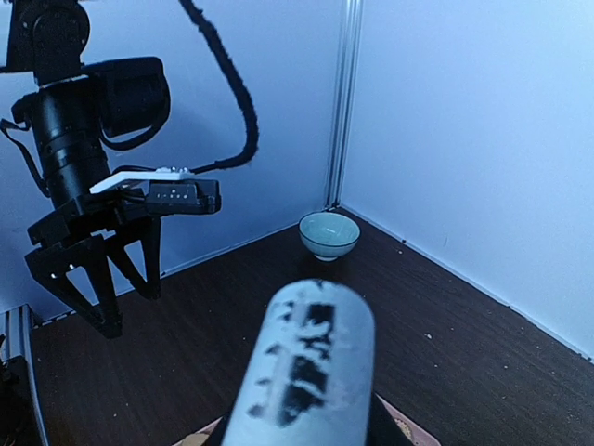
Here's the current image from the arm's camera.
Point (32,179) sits 13.2 inches from the camera.
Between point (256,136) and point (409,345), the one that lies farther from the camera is point (256,136).
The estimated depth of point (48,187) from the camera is 7.6 inches.
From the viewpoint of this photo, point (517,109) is 16.2 inches away.
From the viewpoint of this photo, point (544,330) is 18.1 inches away.
